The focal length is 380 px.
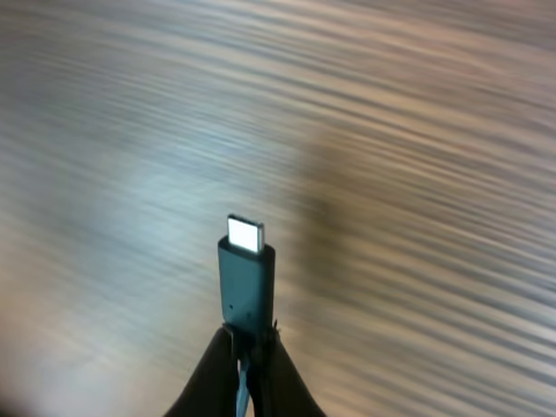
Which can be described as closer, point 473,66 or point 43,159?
point 473,66

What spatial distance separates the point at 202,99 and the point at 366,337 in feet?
0.264

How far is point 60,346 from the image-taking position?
6.91 inches

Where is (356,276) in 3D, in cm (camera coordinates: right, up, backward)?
(2.0, -1.8, -10.2)

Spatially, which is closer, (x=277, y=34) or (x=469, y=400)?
(x=277, y=34)

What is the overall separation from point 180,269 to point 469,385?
0.091 metres

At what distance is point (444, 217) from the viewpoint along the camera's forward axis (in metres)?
0.087

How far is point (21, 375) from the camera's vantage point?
0.210m

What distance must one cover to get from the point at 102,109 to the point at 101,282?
71 millimetres

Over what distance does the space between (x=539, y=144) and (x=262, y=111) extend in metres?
0.055

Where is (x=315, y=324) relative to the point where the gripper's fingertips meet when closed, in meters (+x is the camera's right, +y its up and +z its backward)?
(0.019, 0.000, -0.020)

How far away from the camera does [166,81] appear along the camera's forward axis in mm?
91

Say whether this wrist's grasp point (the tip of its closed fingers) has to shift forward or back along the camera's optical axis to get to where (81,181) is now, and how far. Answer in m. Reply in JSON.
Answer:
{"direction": "forward", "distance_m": 0.022}

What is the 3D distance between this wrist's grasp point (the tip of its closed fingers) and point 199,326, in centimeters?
4.4

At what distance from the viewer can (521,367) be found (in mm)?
100

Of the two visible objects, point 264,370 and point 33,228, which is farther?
point 33,228

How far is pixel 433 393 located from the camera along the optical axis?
113mm

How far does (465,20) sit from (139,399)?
19.1cm

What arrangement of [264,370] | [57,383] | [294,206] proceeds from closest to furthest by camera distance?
[264,370], [294,206], [57,383]

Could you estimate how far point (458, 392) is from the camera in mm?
110

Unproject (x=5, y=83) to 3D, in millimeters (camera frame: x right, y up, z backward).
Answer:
(-83, 38, -107)

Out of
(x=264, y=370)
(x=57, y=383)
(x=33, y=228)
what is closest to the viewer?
(x=264, y=370)

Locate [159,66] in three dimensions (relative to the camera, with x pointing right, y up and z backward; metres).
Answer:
(-0.029, 0.035, -0.089)

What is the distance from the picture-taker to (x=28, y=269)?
15.2 cm

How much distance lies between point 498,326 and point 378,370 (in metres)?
0.037

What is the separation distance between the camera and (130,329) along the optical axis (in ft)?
0.485

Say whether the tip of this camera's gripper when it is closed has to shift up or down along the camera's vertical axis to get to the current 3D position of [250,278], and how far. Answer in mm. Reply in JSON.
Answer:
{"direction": "up", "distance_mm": 19}
